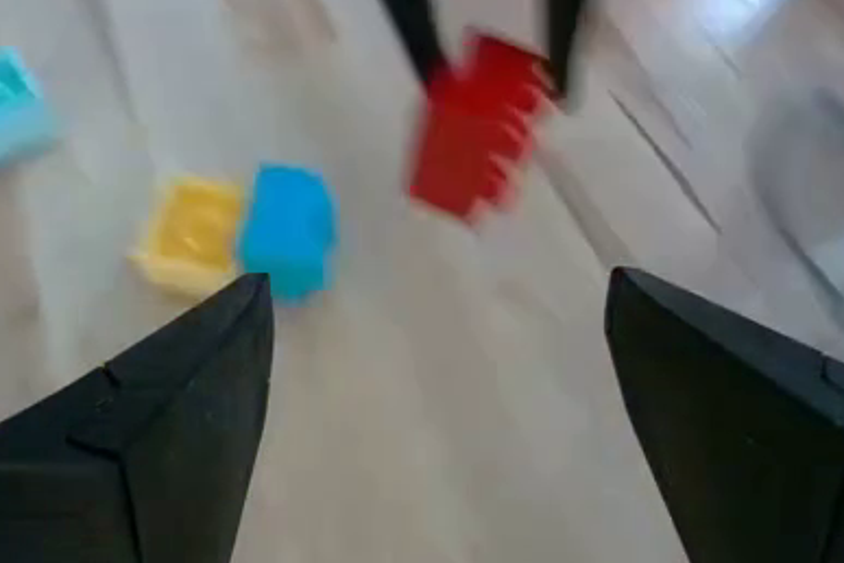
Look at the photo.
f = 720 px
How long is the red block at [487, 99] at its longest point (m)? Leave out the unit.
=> 0.041
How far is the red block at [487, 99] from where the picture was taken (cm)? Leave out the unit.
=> 15.6
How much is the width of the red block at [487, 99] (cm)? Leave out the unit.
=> 2.4
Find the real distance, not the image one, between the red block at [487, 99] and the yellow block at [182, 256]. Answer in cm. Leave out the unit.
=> 11.2
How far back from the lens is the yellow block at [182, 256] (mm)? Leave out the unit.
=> 218
